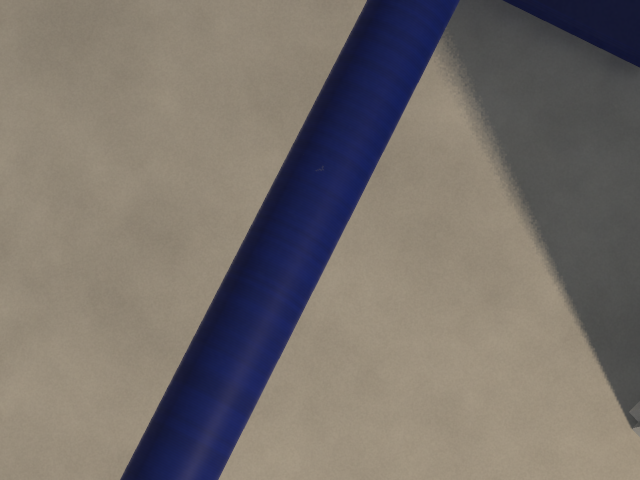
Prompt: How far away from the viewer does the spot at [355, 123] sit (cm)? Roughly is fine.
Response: 40

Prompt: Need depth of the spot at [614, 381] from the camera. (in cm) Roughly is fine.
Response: 58

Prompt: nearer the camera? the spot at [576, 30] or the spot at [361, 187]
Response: spot at [361, 187]

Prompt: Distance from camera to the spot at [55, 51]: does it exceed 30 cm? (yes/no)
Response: yes

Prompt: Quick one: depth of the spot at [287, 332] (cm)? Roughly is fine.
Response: 39

